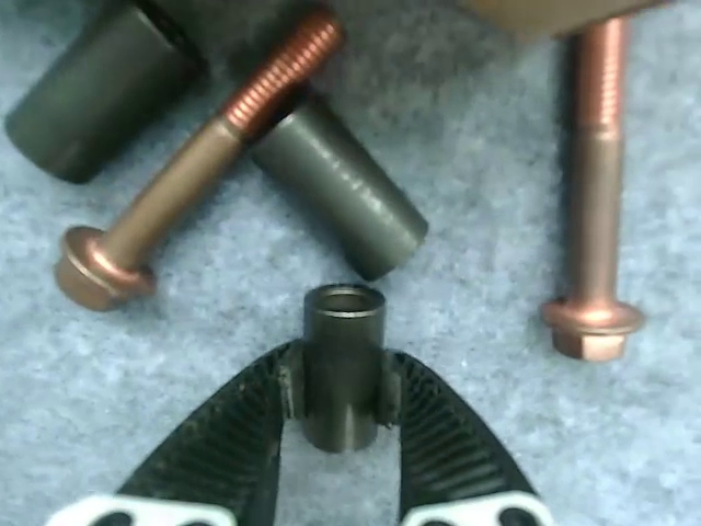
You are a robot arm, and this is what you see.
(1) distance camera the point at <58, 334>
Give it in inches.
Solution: Approximately 4.8 inches.
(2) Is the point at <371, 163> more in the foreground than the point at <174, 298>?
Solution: Yes.
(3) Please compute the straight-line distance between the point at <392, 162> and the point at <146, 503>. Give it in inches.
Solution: Approximately 3.0 inches.
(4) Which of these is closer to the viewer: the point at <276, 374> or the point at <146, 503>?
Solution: The point at <146, 503>.
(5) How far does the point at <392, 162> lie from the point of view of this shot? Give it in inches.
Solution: Approximately 4.1 inches.
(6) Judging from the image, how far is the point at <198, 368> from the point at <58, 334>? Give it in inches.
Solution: Approximately 1.4 inches.
